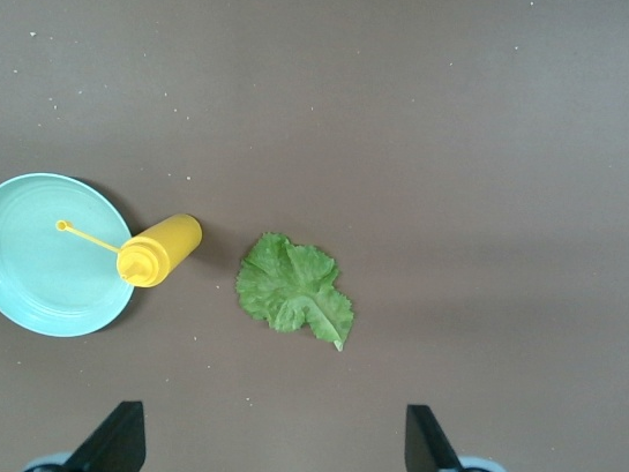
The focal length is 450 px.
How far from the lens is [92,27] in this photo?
0.491 metres

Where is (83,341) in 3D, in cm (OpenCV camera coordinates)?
(-29.8, 13.6, 56.5)

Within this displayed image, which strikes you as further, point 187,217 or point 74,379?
point 74,379

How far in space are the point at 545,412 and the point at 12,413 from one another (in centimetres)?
71.6

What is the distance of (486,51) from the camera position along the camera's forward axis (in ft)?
1.630

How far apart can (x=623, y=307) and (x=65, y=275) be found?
0.695 meters

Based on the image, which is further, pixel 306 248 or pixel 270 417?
pixel 270 417

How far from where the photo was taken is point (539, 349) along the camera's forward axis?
1.856 feet

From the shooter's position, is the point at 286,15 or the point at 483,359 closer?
the point at 286,15

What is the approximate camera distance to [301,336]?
0.563 metres

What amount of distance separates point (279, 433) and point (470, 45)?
53.0 cm

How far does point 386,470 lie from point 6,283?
0.549m

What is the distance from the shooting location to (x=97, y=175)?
0.523 metres

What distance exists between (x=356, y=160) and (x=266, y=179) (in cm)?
10.7

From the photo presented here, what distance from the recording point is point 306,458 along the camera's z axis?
0.598 metres

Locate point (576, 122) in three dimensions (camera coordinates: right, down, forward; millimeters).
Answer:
(297, -128, 512)

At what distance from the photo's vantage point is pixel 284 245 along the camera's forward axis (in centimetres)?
53.3

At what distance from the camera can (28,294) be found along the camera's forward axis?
21.40 inches

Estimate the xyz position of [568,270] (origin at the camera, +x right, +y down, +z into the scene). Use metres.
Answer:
(0.310, 0.042, 0.545)

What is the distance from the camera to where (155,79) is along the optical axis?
502 mm

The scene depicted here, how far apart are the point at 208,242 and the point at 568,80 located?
1.479 ft
